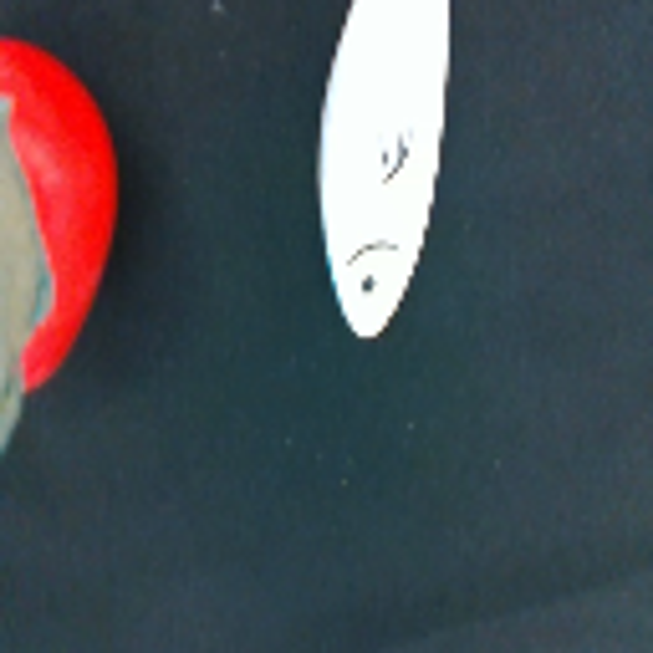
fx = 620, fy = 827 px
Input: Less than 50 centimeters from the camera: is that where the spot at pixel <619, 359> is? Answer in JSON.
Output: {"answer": true}
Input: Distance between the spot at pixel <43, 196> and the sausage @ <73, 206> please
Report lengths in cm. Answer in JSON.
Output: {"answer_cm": 0.9}
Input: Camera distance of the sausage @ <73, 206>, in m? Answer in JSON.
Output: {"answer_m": 0.175}
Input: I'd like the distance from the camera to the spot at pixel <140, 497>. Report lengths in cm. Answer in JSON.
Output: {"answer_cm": 24.4}
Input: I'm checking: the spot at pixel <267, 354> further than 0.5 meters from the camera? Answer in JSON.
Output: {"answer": false}
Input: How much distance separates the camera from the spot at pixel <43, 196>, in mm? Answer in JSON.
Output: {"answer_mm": 169}
